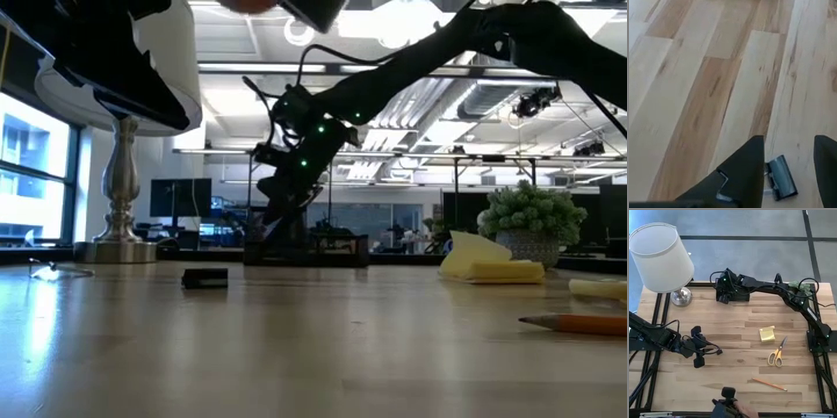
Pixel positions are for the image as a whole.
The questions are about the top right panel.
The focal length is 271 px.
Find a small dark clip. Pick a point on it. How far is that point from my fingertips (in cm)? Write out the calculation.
Where the fingertips would meet: at (794, 149), depth ~ 11.0 cm
Small dark clip: at (781, 178), depth ~ 23.3 cm
Ahead = object depth - fingertip depth = 23.3 - 11.0 = 12.3 cm
Right of the fingertips ~ 0.0 cm
Down from the fingertips ~ 4.7 cm
Straight-line distance = sqrt(ahead**2 + right**2 + down**2) = sqrt(12.3**2 + 0.0**2 + 4.7**2) = 13.2 cm
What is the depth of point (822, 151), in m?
0.093
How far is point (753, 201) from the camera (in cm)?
7.3
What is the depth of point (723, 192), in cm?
6.1
